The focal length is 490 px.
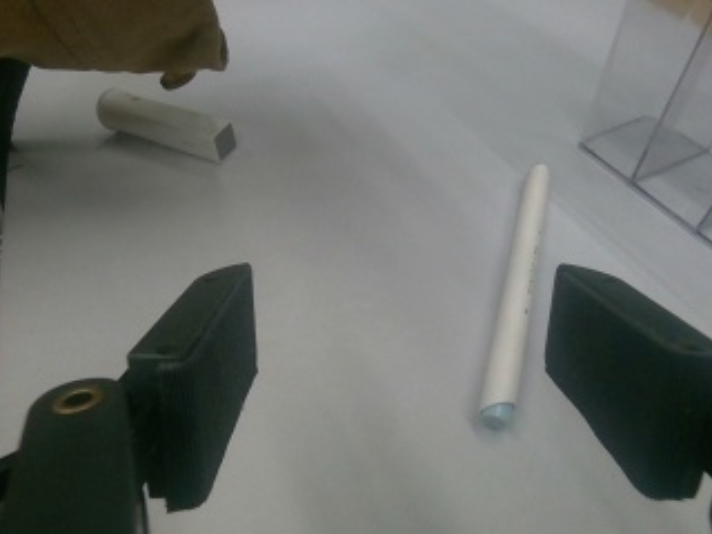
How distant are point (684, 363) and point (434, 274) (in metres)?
0.163

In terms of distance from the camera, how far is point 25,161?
300 mm

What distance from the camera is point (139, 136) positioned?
311mm

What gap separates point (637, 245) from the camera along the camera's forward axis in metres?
0.236

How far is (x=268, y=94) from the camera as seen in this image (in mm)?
338

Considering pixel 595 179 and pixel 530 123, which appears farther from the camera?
pixel 530 123

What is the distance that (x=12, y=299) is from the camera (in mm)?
230

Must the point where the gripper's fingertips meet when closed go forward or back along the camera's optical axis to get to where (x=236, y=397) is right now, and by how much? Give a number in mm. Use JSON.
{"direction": "back", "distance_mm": 28}

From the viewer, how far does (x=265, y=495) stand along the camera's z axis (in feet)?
0.556

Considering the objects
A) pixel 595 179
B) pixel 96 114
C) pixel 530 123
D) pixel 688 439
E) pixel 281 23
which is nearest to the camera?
pixel 688 439

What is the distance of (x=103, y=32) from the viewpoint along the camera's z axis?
0.228 meters

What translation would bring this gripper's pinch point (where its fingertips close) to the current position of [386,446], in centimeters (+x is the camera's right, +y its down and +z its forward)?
(0.4, 6.0, 6.6)

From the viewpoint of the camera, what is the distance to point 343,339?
209 mm

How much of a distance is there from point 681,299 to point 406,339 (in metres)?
0.124

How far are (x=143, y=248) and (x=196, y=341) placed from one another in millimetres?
199

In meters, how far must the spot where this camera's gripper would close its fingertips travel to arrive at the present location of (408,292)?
0.112

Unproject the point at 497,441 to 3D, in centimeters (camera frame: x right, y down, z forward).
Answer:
(5.2, 6.4, 17.8)

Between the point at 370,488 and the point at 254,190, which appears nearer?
the point at 370,488

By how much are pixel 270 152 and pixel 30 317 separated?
0.155 m

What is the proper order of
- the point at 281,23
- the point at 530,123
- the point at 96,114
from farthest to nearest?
the point at 281,23
the point at 96,114
the point at 530,123

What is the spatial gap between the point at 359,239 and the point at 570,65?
22.4 centimetres

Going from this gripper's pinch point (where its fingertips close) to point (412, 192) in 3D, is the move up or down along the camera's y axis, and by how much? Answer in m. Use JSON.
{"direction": "up", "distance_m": 0.047}

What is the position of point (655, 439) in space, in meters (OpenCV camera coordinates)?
(0.044, 0.026, 0.072)

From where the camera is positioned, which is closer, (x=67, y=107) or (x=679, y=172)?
(x=679, y=172)

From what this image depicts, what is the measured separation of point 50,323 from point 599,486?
23.6 centimetres

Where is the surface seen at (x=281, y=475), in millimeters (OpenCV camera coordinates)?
(-27, 75, 174)

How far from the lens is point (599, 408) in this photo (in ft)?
0.274
